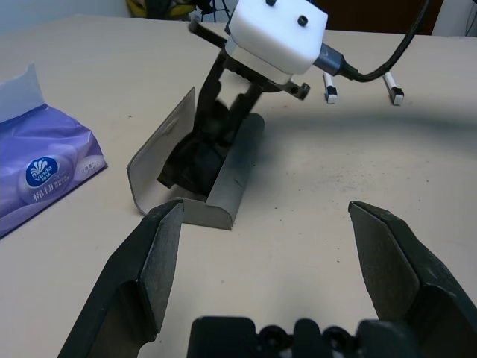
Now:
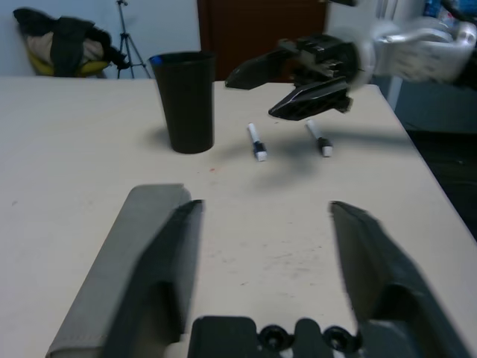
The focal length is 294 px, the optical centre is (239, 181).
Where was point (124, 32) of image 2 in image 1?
out of view
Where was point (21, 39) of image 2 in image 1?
out of view
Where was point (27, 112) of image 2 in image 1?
[131, 48]
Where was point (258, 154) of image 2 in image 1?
[329, 96]
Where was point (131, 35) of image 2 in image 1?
out of view
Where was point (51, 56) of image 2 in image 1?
[145, 1]
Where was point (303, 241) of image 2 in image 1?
[356, 168]
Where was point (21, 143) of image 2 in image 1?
[129, 73]
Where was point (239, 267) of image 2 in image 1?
[298, 179]
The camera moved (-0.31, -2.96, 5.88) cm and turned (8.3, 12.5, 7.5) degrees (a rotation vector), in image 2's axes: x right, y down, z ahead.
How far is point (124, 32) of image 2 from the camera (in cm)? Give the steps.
Match in image 1: out of view, so can't triangulate
Depth ≈ 212.5 cm
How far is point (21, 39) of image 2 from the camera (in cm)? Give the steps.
Match in image 1: out of view, so can't triangulate
Depth ≈ 147.0 cm
